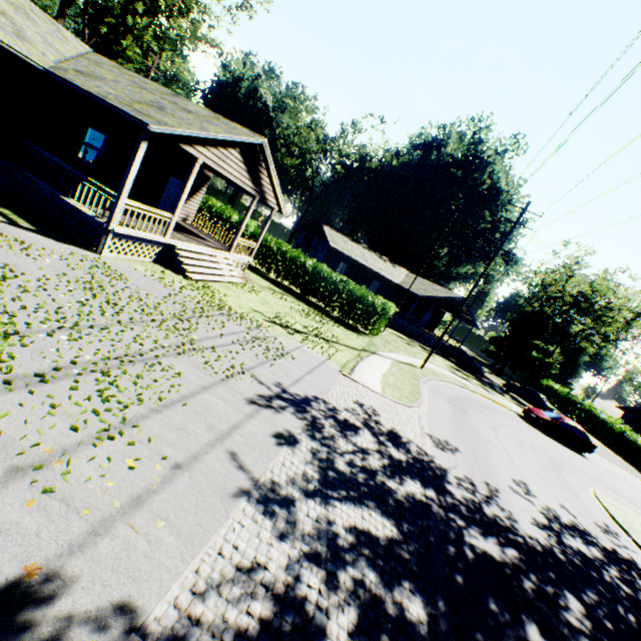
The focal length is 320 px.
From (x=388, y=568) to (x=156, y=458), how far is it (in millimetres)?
3906

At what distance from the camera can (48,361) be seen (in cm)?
527

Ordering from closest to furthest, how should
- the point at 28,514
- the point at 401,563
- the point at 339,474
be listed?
the point at 28,514 → the point at 401,563 → the point at 339,474

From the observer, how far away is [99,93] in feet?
32.4

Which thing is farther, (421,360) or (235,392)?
(421,360)

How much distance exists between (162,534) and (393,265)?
137 feet

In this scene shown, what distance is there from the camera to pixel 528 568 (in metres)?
6.93

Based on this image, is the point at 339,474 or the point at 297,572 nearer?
the point at 297,572

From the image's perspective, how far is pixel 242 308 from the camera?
13531mm

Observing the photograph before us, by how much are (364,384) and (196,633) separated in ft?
31.8

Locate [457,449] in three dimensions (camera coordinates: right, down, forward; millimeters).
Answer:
(4812, 4530, 11281)

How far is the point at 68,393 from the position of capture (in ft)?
16.3

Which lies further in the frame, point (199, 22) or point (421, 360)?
point (199, 22)

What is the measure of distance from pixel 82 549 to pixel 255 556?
6.33 ft

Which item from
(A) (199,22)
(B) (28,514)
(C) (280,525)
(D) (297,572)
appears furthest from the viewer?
(A) (199,22)

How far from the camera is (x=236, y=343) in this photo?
32.8 feet

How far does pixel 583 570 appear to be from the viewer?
318 inches

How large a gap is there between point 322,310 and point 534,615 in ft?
59.9

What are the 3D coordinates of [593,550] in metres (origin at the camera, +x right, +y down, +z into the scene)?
(8.05, 6.78, 9.45)

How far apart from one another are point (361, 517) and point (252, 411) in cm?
301

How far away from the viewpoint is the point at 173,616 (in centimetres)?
315

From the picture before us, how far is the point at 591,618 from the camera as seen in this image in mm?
6477

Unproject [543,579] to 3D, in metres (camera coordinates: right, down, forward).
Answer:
(4.76, 5.53, 6.85)
